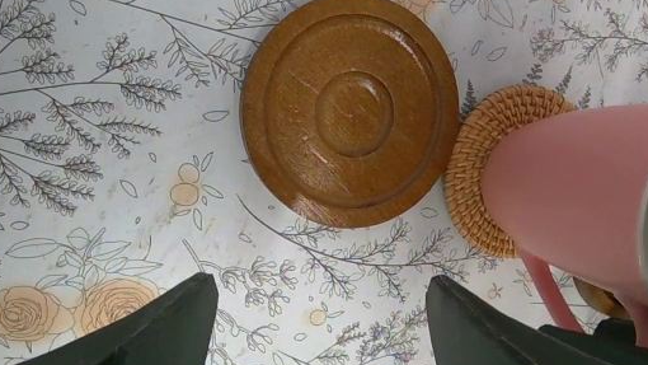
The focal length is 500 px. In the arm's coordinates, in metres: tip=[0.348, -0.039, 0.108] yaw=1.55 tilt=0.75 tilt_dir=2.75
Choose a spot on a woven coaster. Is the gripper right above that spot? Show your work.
Woven coaster: at (520, 106)
Where the gripper would land: (258, 223)
Error right in the image ≈ 0.142 m
Error up in the image ≈ 0.059 m
Image right, in the arm's axes = (cos(yaw), sin(yaw)) = (cos(1.55), sin(1.55)) = (0.021, 1.000)
Image up, in the arm's axes = (-sin(yaw), cos(yaw)) = (-1.000, 0.021)
Move = error right * image right + error up * image up = 0.142 * (0.021, 1.000) + 0.059 * (-1.000, 0.021) = (-0.056, 0.143) m
Goal = tip + move = (0.348, -0.039) + (-0.056, 0.143) = (0.292, 0.104) m
Length of the move = sqrt((-0.056)^2 + 0.143^2) = 0.154 m
Lined up (within 0.02 m)? 0.154 >= 0.02, so no
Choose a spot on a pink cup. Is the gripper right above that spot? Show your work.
Pink cup: at (613, 195)
Where the gripper would land: (258, 223)
Error right in the image ≈ 0.110 m
Error up in the image ≈ 0.023 m
Image right, in the arm's axes = (cos(yaw), sin(yaw)) = (cos(1.55), sin(1.55)) = (0.021, 1.000)
Image up, in the arm's axes = (-sin(yaw), cos(yaw)) = (-1.000, 0.021)
Move = error right * image right + error up * image up = 0.110 * (0.021, 1.000) + 0.023 * (-1.000, 0.021) = (-0.021, 0.110) m
Goal = tip + move = (0.348, -0.039) + (-0.021, 0.110) = (0.327, 0.071) m
Length of the move = sqrt((-0.021)^2 + 0.110^2) = 0.112 m
Lined up (within 0.02 m)? 0.112 >= 0.02, so no
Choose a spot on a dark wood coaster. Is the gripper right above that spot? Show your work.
Dark wood coaster: at (350, 97)
Where the gripper would land: (258, 223)
Error right in the image ≈ 0.044 m
Error up in the image ≈ 0.061 m
Image right, in the arm's axes = (cos(yaw), sin(yaw)) = (cos(1.55), sin(1.55)) = (0.021, 1.000)
Image up, in the arm's axes = (-sin(yaw), cos(yaw)) = (-1.000, 0.021)
Move = error right * image right + error up * image up = 0.044 * (0.021, 1.000) + 0.061 * (-1.000, 0.021) = (-0.060, 0.045) m
Goal = tip + move = (0.348, -0.039) + (-0.060, 0.045) = (0.288, 0.006) m
Length of the move = sqrt((-0.060)^2 + 0.045^2) = 0.075 m
Lined up (within 0.02 m)? 0.075 >= 0.02, so no
